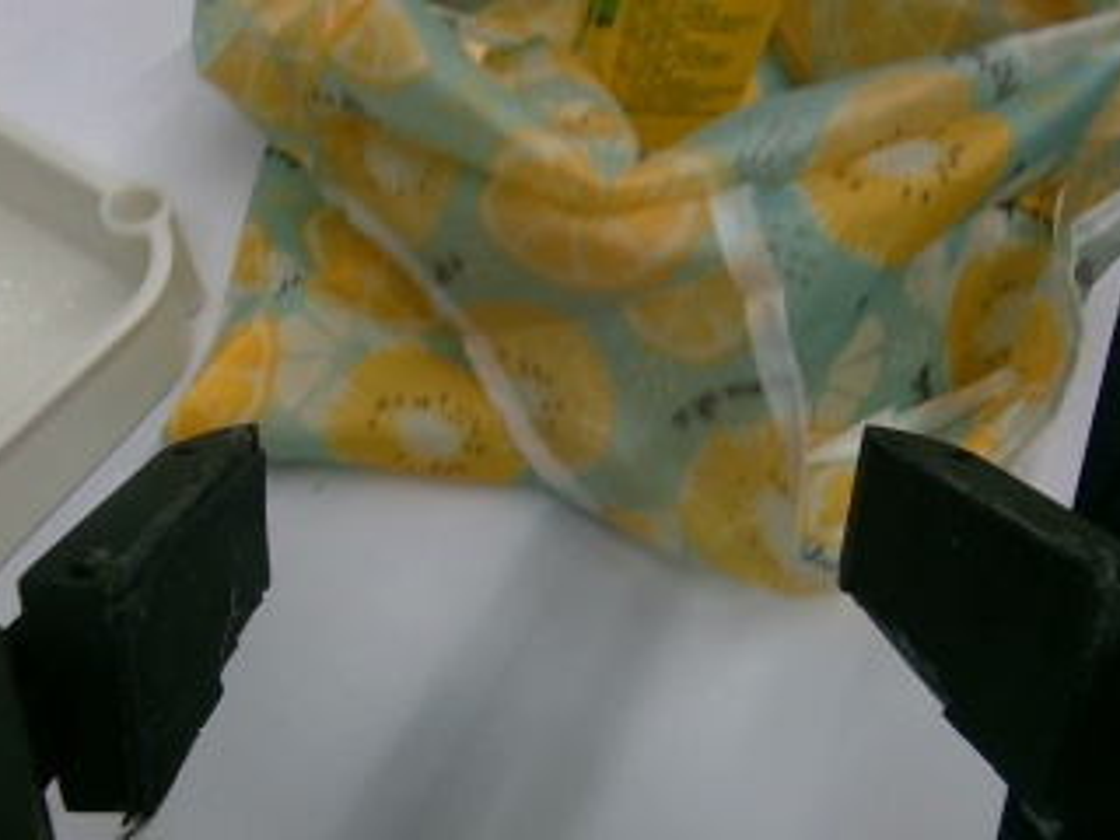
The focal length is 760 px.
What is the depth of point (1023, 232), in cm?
16.5
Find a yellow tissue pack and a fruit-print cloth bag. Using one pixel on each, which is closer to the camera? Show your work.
Yellow tissue pack: at (673, 54), depth: about 19.4 cm
Fruit-print cloth bag: at (547, 306), depth: about 16.1 cm
Compare the depths: 16.1 < 19.4
Closer: fruit-print cloth bag
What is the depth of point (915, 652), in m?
0.082
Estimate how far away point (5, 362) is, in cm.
19.9
